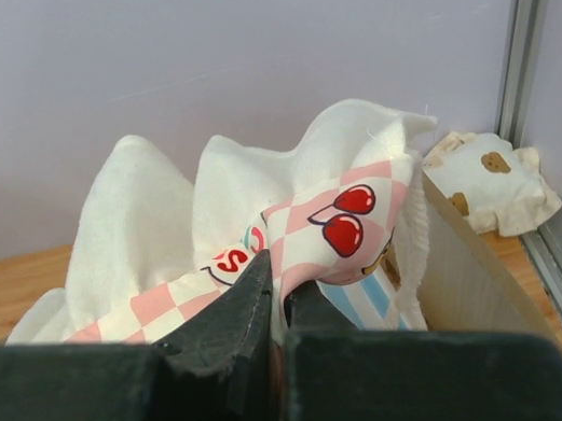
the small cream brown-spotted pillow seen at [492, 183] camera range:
58.1 cm.
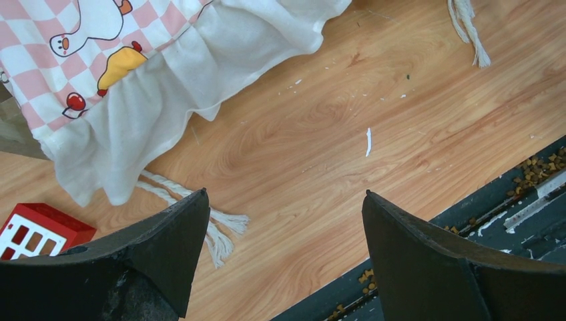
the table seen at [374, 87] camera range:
34.1 cm.
